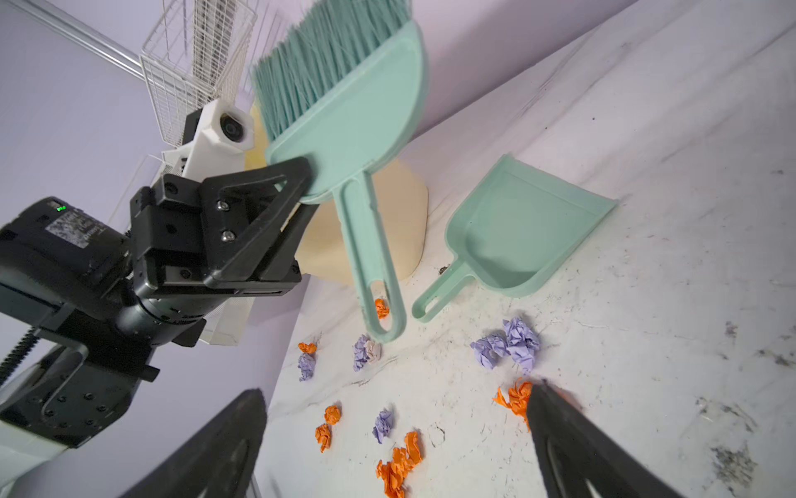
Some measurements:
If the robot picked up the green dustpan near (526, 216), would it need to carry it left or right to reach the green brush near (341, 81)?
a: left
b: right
a: left
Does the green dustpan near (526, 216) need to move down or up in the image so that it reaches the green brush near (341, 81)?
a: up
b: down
a: up
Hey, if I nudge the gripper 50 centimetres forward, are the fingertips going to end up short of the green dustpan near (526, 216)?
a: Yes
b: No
b: No
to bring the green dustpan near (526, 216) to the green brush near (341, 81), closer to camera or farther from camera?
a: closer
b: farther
a: closer
